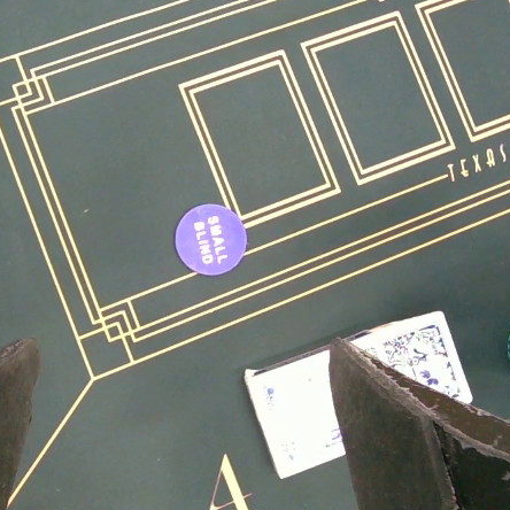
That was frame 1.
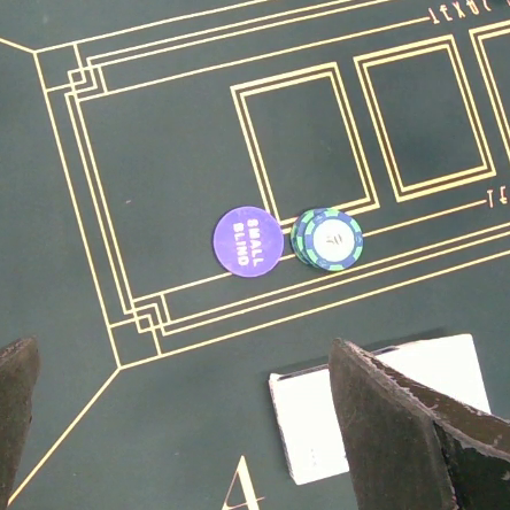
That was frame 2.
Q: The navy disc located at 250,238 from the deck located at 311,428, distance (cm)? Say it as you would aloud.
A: thirteen centimetres
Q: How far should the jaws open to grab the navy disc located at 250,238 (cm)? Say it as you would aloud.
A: five centimetres
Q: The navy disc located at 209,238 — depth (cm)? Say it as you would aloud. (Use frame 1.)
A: thirty-three centimetres
